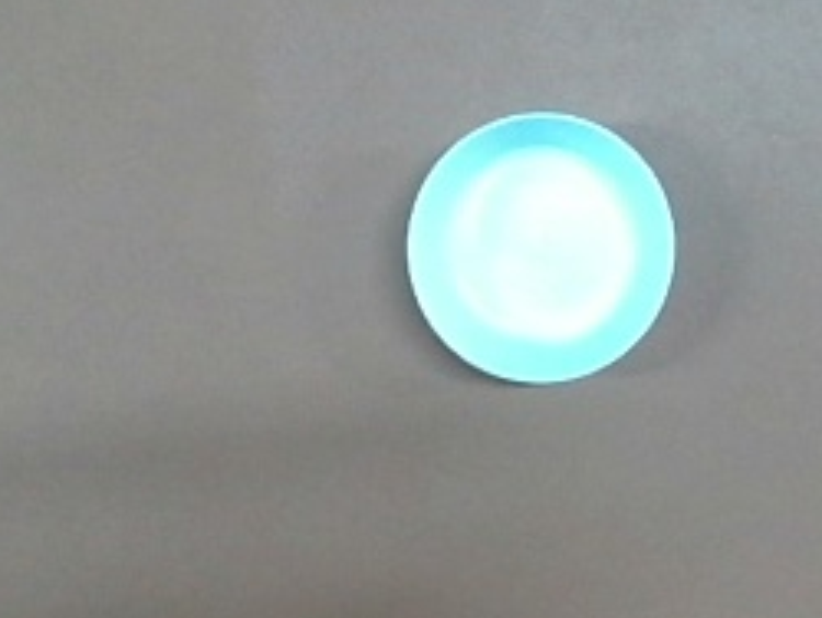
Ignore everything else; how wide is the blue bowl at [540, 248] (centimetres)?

About 12.6 centimetres.

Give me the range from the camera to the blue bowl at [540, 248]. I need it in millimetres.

About 607 millimetres.

